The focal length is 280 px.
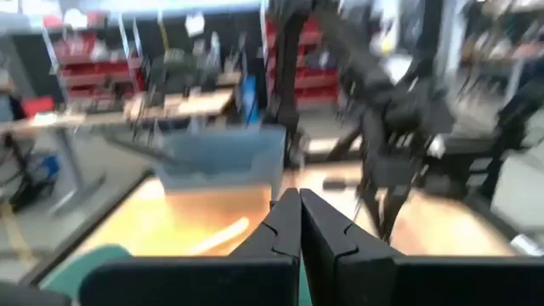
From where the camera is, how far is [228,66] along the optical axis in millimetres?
3934

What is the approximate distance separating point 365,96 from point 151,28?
13.720 ft

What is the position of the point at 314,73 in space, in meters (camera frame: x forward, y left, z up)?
(3.717, -0.538, 1.108)

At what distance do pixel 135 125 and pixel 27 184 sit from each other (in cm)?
134.2

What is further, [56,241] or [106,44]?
[106,44]

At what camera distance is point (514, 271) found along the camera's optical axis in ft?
0.113

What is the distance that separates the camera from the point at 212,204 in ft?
1.664

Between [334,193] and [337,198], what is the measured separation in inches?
0.84

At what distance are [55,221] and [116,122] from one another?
963 mm

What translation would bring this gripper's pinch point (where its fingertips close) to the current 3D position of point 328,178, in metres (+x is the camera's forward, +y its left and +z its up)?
(0.551, -0.120, -0.035)

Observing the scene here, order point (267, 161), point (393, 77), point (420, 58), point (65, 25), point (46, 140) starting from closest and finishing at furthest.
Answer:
point (393, 77) < point (267, 161) < point (420, 58) < point (46, 140) < point (65, 25)

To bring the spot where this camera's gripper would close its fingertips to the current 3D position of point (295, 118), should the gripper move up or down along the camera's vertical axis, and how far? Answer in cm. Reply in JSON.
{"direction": "up", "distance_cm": 11.0}

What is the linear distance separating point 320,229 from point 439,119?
364 mm

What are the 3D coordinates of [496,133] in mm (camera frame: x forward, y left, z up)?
(714, -584, 59)

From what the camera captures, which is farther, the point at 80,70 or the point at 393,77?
the point at 80,70

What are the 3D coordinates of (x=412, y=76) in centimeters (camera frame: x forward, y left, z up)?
(64.8, -32.8, 18.8)

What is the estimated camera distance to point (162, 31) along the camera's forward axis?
379.5 cm

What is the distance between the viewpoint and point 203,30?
3.809 meters

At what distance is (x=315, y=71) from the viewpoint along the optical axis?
12.199 feet

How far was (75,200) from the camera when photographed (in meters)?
2.419

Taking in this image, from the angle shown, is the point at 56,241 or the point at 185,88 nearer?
the point at 56,241

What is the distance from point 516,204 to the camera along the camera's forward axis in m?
1.831

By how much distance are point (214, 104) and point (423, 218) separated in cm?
189.4

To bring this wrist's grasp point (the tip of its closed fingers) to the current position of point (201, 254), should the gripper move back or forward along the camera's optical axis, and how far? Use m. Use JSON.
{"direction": "forward", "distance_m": 0.327}

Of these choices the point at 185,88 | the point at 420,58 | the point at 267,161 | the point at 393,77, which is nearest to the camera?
the point at 393,77

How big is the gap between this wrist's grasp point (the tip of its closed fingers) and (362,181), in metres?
0.352

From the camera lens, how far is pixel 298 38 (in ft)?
1.915
